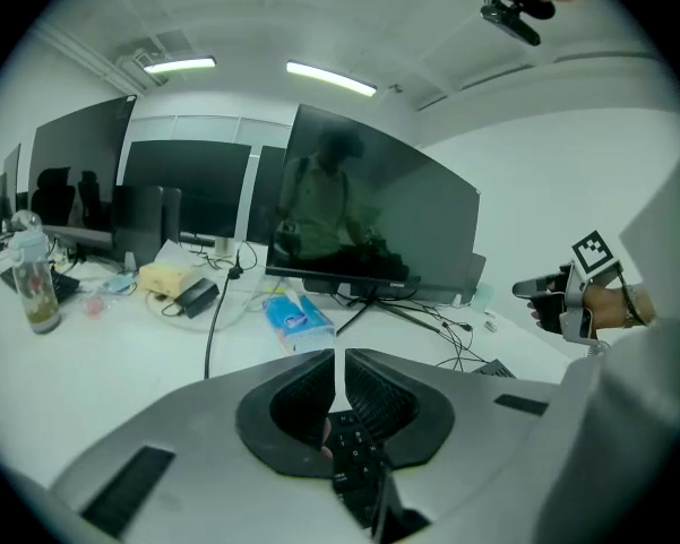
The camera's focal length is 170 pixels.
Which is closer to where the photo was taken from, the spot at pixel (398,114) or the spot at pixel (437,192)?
spot at pixel (437,192)
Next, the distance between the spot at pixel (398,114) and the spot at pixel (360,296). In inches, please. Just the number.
147.6
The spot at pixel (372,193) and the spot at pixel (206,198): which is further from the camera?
spot at pixel (206,198)
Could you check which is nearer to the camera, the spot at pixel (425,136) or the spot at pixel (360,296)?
spot at pixel (360,296)
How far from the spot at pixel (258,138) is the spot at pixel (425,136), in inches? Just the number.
112.2
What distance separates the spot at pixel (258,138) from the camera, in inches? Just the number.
81.3
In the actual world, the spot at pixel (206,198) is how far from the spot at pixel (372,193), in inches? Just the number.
22.9
